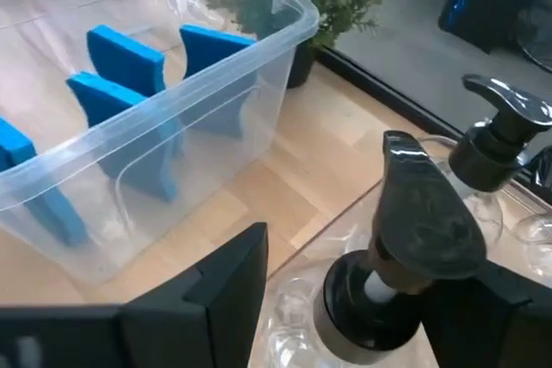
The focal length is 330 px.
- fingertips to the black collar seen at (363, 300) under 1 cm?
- No.
